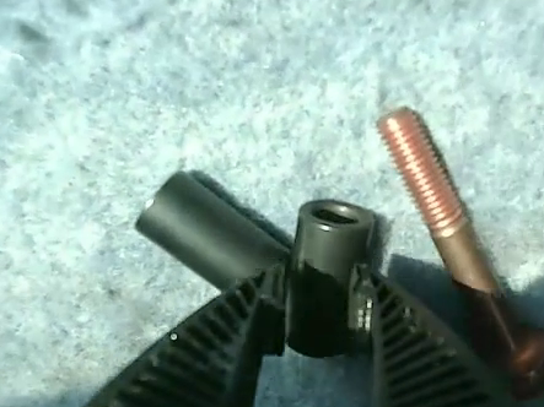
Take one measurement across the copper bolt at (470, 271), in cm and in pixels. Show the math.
Actual size ≈ 7.7 cm
Endpoints: (379, 119), (542, 391)
Apparent size = √((542 − 379)² + (391 − 119)²) = 317 px
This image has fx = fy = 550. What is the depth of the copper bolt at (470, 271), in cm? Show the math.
Depth = focal length × actual size / apparent size = 550 × 7.7 / 317 = 13.4 cm
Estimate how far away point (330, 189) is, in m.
0.137
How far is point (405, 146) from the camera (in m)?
0.126
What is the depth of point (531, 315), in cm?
14.2
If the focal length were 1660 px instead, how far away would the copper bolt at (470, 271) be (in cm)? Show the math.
Depth = focal length × actual size / apparent size = 1660 × 7.7 / 317 = 40.3 cm
